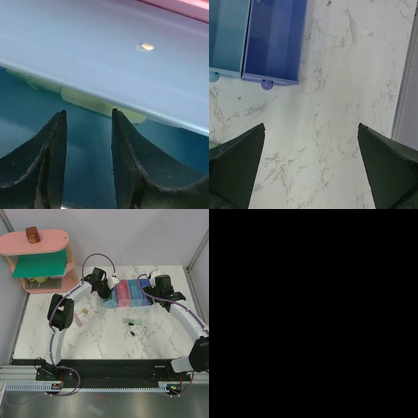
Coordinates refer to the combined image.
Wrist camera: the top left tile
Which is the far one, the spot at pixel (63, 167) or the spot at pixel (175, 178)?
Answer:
the spot at pixel (63, 167)
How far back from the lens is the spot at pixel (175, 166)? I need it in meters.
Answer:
0.082m
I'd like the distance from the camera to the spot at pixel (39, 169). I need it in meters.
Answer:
0.080m
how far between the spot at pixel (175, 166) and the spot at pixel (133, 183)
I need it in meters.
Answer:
0.017m
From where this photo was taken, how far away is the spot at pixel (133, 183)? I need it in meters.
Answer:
0.070m
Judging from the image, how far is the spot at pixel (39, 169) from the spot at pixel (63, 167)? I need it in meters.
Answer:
0.051m
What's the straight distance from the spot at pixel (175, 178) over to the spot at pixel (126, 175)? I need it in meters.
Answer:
0.018m
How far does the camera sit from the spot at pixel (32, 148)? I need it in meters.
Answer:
0.097m
